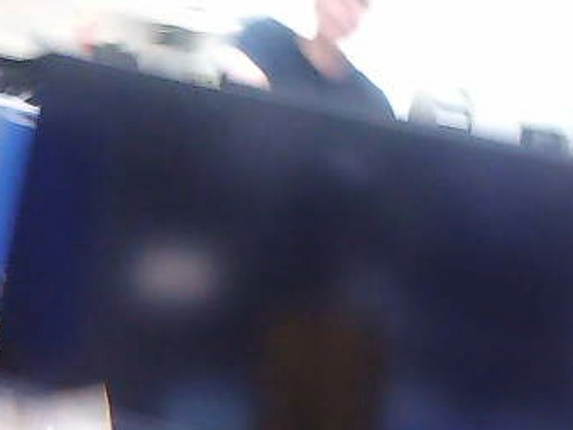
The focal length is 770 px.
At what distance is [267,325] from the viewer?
2.233 ft

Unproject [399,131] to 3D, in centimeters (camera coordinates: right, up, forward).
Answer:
(9.3, 6.9, 62.2)

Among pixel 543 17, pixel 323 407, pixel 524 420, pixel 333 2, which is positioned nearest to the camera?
pixel 524 420

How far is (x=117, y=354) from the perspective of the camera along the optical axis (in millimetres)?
754

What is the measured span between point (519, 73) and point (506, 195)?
2.20 meters

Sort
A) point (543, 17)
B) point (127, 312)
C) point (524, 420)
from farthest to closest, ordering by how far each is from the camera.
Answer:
point (543, 17) → point (127, 312) → point (524, 420)

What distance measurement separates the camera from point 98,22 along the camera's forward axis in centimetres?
326.1

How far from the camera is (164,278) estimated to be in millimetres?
727

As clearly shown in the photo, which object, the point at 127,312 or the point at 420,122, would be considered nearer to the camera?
the point at 420,122

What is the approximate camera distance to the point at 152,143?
2.392ft

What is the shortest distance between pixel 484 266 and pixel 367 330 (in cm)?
11.3

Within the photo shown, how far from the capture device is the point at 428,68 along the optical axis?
2762mm

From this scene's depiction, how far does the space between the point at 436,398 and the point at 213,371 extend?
207 mm

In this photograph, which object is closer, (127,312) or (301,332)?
(301,332)

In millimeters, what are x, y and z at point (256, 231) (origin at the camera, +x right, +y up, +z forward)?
(-27, -14, 683)

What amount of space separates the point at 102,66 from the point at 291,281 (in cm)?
28.1

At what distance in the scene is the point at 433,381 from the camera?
2.019 ft

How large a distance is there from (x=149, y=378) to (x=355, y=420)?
0.21m

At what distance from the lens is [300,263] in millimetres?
665

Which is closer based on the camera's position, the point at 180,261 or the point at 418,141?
the point at 418,141

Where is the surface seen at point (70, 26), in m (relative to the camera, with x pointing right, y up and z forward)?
(-0.906, 0.795, 3.307)

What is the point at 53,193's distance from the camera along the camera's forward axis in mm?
782

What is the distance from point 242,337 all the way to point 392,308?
0.14 m
